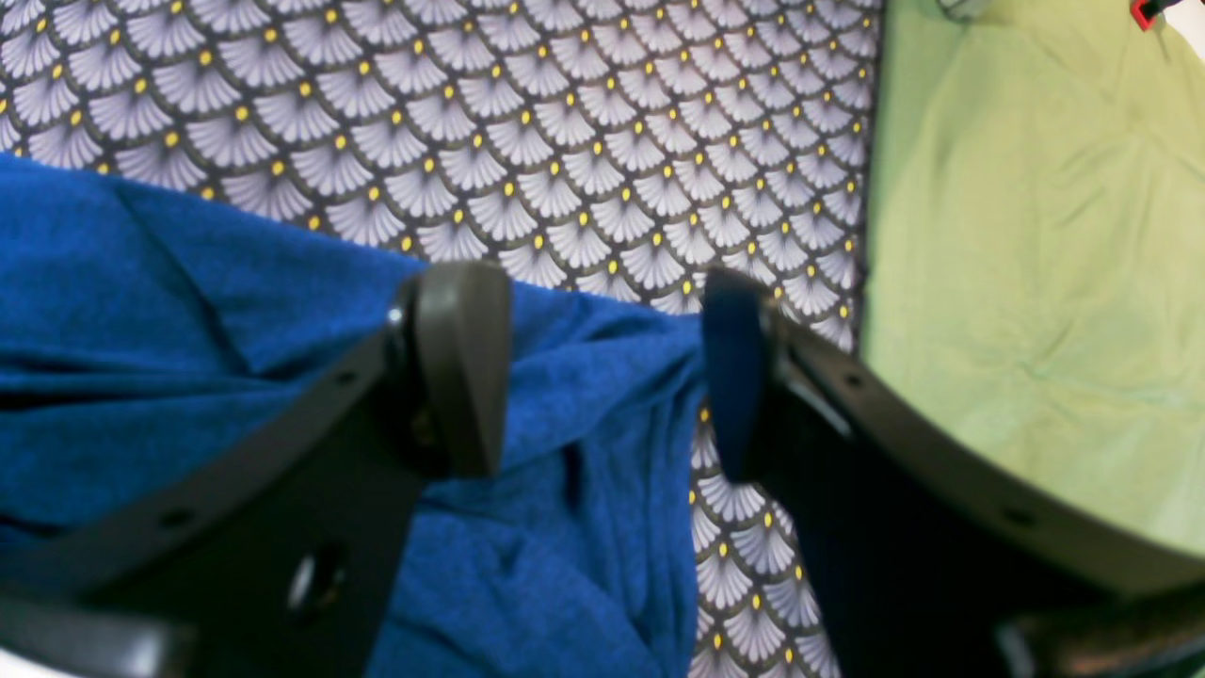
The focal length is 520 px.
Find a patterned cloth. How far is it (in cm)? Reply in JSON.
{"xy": [564, 121], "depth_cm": 26.0}
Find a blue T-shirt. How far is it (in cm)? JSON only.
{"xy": [140, 310], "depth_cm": 18.2}
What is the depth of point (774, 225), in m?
0.29
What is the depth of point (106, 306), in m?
0.18
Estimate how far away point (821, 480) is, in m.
0.08
